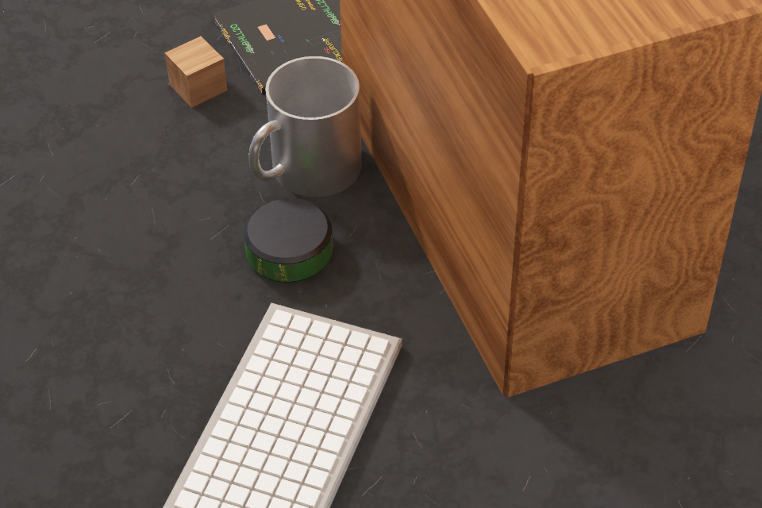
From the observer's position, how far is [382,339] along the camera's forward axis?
140.3 cm

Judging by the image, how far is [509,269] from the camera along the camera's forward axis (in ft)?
4.125

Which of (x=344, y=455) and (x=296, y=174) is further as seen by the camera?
(x=296, y=174)

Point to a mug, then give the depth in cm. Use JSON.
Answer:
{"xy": [311, 142], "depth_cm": 148.9}

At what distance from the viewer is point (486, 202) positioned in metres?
1.265

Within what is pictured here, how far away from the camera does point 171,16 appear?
1737 mm

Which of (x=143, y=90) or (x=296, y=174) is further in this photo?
(x=143, y=90)

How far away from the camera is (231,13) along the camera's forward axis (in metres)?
1.725

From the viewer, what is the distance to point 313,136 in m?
1.483

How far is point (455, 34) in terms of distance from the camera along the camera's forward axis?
1.219m

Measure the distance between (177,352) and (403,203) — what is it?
0.893 ft

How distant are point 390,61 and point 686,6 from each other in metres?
0.353

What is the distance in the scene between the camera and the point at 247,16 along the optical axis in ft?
5.645

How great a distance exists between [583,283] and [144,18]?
685 mm

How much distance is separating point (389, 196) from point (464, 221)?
219 mm

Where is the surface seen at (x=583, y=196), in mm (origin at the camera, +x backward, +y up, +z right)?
(-1210, 45, 159)

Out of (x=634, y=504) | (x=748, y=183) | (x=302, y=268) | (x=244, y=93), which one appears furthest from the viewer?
(x=244, y=93)

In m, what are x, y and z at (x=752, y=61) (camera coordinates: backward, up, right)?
(-1.169, 0.147, 0.283)
